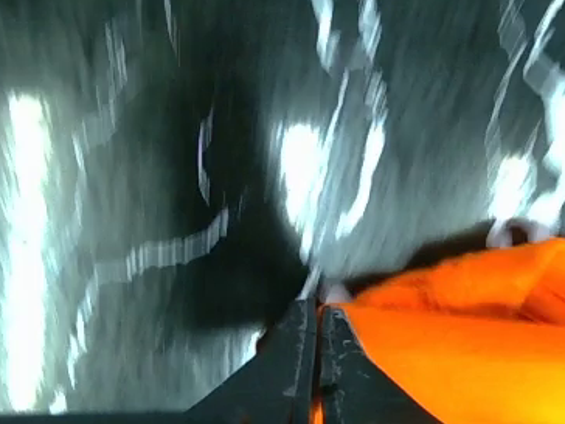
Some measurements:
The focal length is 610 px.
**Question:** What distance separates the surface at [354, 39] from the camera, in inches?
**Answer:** The depth is 5.4 in.

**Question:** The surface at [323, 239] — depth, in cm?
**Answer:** The depth is 15.0 cm.

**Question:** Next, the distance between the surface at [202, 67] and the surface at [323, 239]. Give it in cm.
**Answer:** Straight line: 4.9 cm.

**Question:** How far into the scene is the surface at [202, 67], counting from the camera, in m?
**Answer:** The camera is 0.134 m from the surface at [202, 67].

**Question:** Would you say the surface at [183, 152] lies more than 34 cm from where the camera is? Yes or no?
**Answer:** No.

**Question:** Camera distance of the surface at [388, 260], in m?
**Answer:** Maybe 0.154 m.

